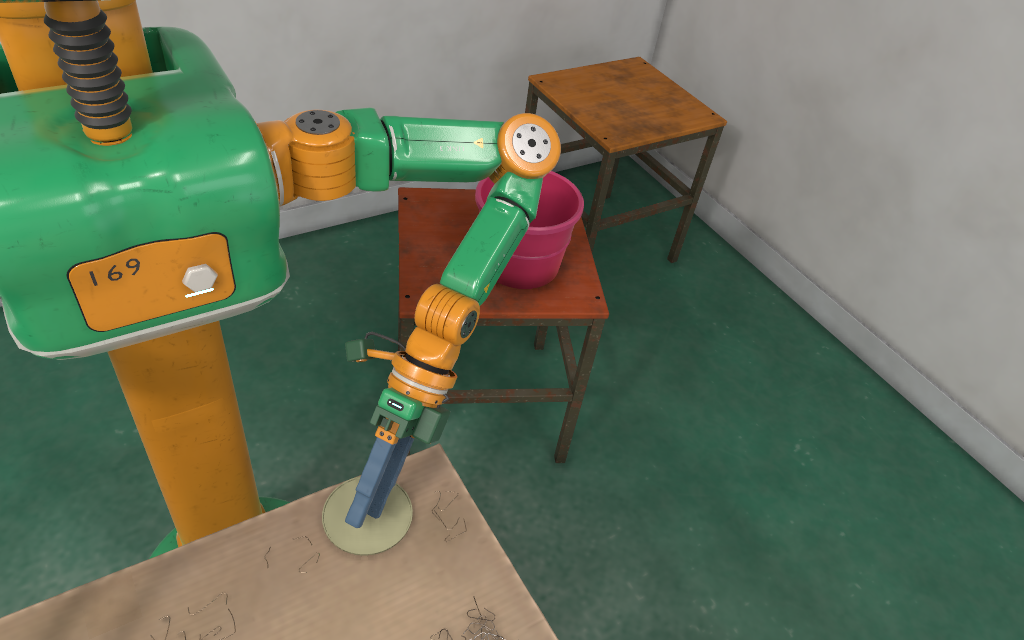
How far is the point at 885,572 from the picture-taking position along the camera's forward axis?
1.735m

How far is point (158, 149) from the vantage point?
25.46 inches

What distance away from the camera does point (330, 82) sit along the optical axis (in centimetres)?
207.8

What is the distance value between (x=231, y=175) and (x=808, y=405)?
181.0cm

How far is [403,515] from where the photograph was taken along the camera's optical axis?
0.849m

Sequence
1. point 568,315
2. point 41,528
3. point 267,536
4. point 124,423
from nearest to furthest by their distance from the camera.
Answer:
1. point 267,536
2. point 568,315
3. point 41,528
4. point 124,423

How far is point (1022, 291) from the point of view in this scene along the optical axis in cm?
178.8

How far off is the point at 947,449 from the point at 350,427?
1.583 meters

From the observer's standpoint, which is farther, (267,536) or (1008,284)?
(1008,284)

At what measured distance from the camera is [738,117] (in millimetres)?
2389

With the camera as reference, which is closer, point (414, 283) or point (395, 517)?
point (395, 517)

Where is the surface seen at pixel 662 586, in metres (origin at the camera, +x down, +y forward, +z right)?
(0.585, 1.647, 0.330)

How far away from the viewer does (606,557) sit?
66.20 inches

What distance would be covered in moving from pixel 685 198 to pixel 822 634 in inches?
48.87

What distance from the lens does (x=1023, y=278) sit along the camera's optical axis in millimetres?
1777

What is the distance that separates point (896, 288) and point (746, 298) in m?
0.440

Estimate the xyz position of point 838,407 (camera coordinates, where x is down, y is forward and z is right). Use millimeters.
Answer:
(243, 2088, 908)

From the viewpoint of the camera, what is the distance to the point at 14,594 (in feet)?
4.853

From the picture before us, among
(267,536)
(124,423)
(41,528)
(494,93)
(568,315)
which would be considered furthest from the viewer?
(494,93)

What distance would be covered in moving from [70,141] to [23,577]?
125.0 cm

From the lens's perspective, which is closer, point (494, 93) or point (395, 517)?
point (395, 517)

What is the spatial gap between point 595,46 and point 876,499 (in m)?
1.613

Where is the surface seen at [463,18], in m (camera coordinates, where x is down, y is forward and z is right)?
(-0.867, 2.160, -0.139)
